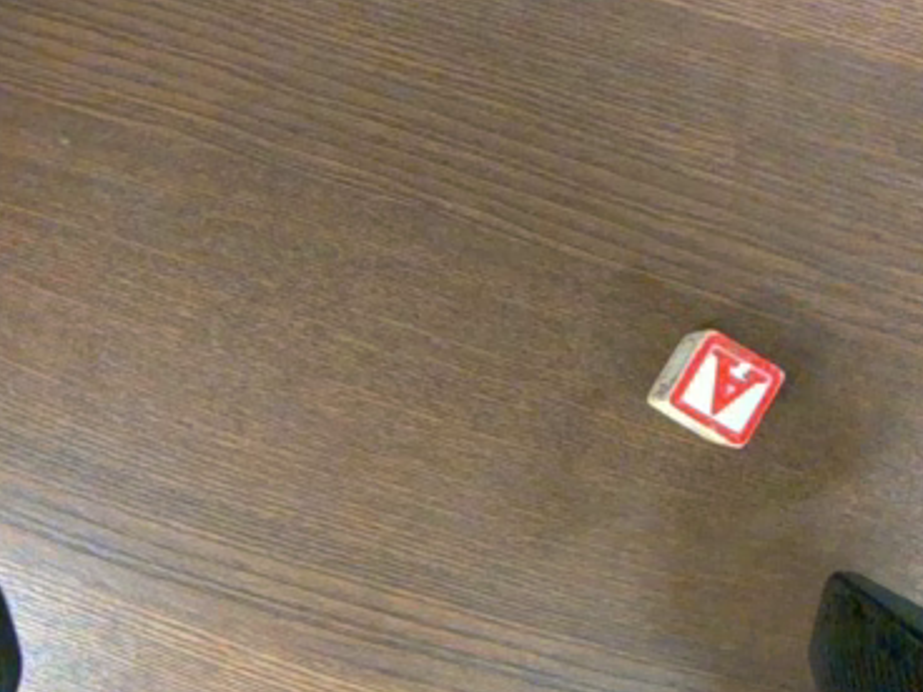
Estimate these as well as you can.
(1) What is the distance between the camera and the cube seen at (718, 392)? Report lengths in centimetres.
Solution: 27.1
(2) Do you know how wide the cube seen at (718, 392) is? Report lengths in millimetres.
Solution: 36
